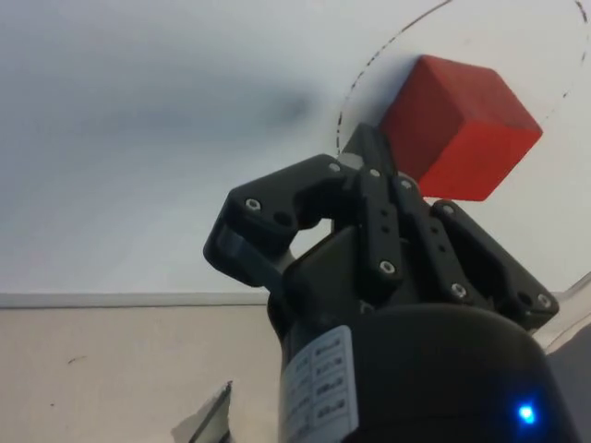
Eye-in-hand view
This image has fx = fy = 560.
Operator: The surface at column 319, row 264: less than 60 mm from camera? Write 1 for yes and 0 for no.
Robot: 0
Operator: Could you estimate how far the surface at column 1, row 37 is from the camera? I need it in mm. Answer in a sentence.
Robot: The surface at column 1, row 37 has a depth from the camera of 225 mm.
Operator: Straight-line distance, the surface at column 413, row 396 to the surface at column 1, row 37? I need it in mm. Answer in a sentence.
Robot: The real-world distance between the surface at column 413, row 396 and the surface at column 1, row 37 is approximately 215 mm.
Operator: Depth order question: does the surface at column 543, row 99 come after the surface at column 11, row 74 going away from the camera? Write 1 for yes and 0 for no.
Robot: 1
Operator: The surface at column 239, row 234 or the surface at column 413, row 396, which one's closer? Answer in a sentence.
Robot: Of the two, the surface at column 413, row 396 and the surface at column 239, row 234, the one nearest the camera is the surface at column 413, row 396.
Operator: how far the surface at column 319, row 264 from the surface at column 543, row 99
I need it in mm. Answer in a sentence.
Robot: Measured point to point, the surface at column 319, row 264 and the surface at column 543, row 99 are 224 mm apart.
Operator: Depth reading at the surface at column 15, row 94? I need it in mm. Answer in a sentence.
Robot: From the lens, the surface at column 15, row 94 is about 247 mm away.
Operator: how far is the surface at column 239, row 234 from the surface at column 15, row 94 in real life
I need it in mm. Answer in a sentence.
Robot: The surface at column 239, row 234 lies at a distance from the surface at column 15, row 94 of about 155 mm.
